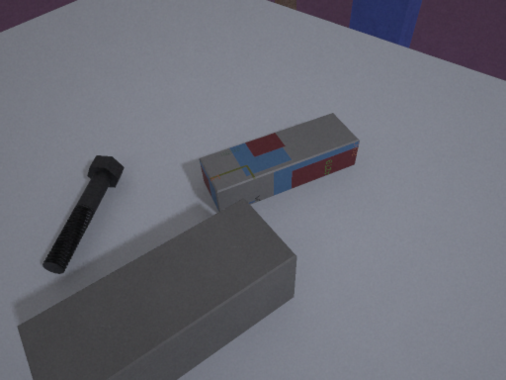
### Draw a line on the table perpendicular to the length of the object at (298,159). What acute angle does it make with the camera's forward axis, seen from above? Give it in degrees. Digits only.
24

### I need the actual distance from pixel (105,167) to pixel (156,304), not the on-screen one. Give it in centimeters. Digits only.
11.7

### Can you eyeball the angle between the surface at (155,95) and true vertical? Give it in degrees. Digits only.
90

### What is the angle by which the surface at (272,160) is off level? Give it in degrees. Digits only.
0

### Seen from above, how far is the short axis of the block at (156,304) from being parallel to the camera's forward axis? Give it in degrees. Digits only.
35

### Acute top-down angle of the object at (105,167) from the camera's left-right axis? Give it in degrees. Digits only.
81

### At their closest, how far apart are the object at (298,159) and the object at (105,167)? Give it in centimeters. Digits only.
5.2

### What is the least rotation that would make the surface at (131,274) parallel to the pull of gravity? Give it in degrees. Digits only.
90

